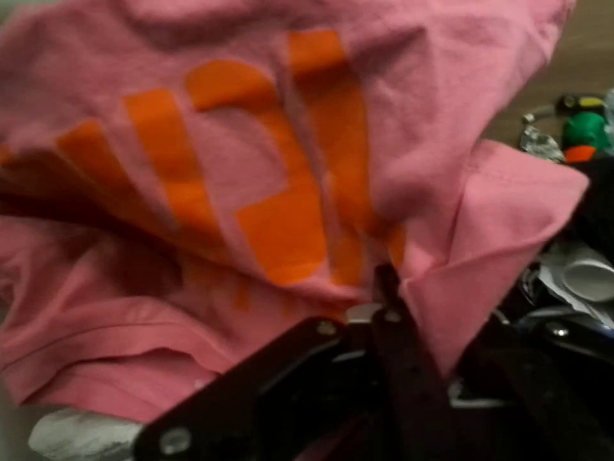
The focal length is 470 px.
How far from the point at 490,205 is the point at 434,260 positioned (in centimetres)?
2.2

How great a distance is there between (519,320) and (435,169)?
0.810 meters

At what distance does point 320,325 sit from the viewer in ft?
0.393

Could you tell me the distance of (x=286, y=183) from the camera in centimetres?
15.5

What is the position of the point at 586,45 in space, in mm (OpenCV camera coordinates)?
(476, -316, 786)

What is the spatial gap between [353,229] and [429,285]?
0.034 m

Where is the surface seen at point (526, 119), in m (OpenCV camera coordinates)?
(0.370, -0.187, 0.777)

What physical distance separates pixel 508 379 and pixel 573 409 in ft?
0.040

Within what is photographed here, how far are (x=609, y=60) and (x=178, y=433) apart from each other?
0.969 metres

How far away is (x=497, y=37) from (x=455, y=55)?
0.043 feet

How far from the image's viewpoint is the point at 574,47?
0.779 m

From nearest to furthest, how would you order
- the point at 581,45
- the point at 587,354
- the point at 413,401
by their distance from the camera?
the point at 413,401 → the point at 587,354 → the point at 581,45

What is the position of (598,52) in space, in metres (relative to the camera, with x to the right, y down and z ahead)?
(0.504, -0.308, 0.795)

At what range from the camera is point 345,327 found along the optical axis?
0.399ft

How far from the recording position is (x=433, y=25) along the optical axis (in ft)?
0.425

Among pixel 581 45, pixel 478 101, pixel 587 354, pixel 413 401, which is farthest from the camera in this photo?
pixel 581 45

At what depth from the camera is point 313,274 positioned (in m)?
0.153

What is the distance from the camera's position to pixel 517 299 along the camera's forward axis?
0.844 meters

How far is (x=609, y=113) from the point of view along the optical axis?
788 millimetres

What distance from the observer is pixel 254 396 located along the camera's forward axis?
9.5cm

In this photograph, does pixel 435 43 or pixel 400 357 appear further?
pixel 435 43

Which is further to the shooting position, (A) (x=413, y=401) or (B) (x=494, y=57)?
(B) (x=494, y=57)

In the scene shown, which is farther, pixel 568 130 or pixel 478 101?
pixel 568 130
